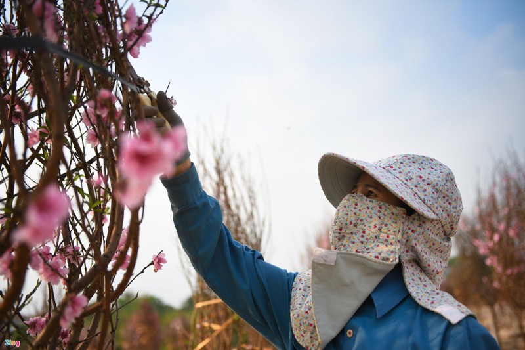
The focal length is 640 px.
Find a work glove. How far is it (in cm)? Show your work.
Location: (165, 118)
Edges: (157, 92), (186, 159)
Size in pixels = sqrt((186 - 157)^2 + (159 - 92)^2) = 73 px
Physical size ≈ 12.7 cm
Depth = focal length * physical size / size in pixels = 640 * 12.7 / 73 = 111.3 cm
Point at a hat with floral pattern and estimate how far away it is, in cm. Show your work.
Location: (419, 226)
Edges: (333, 153), (472, 313)
Size in pixels = sqrt((472 - 333)^2 + (313 - 153)^2) = 212 px
Physical size ≈ 44.6 cm
Depth = focal length * physical size / size in pixels = 640 * 44.6 / 212 = 134.6 cm
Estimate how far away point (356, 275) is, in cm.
130.1
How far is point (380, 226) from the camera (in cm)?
134.5
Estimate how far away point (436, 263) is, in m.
1.34
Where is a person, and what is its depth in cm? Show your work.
Location: (346, 273)
Edges: (178, 234), (493, 339)
Size in pixels = sqrt((493 - 178)^2 + (339 - 234)^2) = 332 px
Physical size ≈ 68.5 cm
Depth = focal length * physical size / size in pixels = 640 * 68.5 / 332 = 132.0 cm
